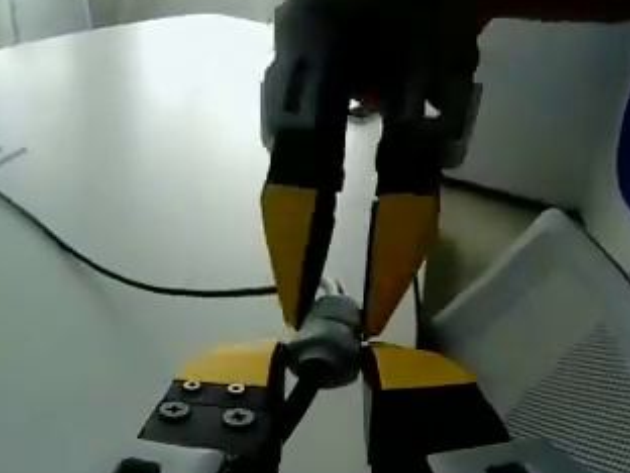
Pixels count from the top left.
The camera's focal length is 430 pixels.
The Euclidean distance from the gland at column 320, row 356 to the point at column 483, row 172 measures 258.6 cm.
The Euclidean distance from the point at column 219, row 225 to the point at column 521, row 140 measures 228.1 cm.
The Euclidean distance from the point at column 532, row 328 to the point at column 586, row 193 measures 248.4 cm.
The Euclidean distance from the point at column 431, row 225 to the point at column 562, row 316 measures 22.6 cm.
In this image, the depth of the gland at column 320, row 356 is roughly 12.0 cm.
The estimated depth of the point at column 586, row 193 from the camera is 227.0 cm.
